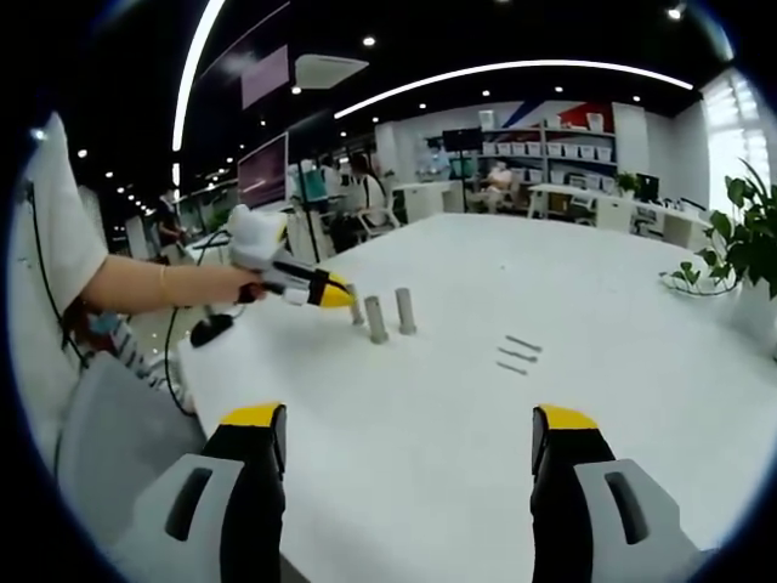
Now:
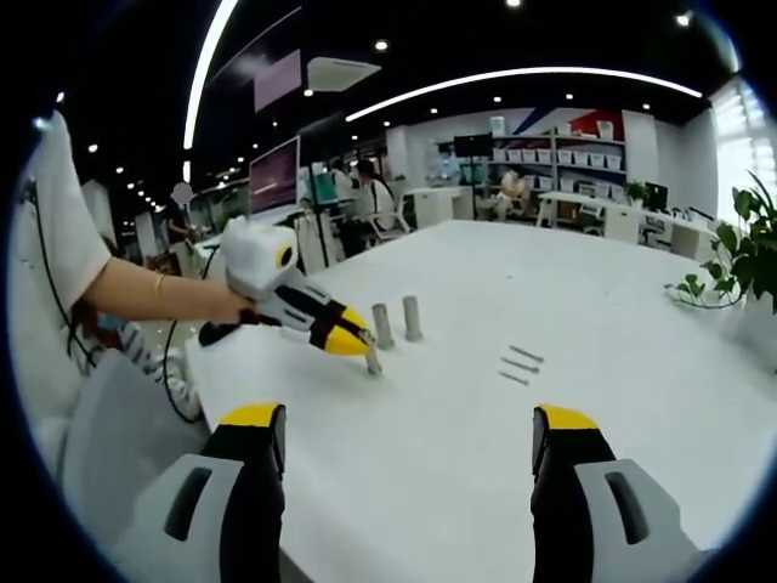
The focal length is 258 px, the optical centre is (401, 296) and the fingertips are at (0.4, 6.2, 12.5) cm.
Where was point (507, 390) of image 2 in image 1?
[504, 380]
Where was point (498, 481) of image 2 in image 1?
[496, 476]
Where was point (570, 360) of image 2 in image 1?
[564, 349]
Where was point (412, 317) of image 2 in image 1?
[405, 310]
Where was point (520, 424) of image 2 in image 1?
[518, 415]
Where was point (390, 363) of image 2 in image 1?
[384, 354]
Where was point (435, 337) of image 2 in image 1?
[428, 329]
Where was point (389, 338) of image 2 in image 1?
[382, 331]
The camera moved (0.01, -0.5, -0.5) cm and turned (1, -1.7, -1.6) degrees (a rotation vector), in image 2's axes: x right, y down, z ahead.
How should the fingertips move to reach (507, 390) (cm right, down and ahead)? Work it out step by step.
In image 1: (504, 380)
Lens distortion: too large to triangulate
Estimated depth ≈ 25.9 cm
Right of the camera ≈ 11.9 cm
Down from the camera ≈ 10.5 cm
Offset = (right, down, depth) - fingertips = (11.9, 10.5, 25.9) - (0.4, 6.2, 12.5) = (11.5, 4.3, 13.4) cm
Between the fingers? no
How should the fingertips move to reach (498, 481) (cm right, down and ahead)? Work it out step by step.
In image 1: (496, 476)
Lens distortion: too large to triangulate
Estimated depth ≈ 16.4 cm
Right of the camera ≈ 8.1 cm
Down from the camera ≈ 15.5 cm
Offset = (right, down, depth) - fingertips = (8.1, 15.5, 16.4) - (0.4, 6.2, 12.5) = (7.7, 9.3, 3.9) cm
Between the fingers? no
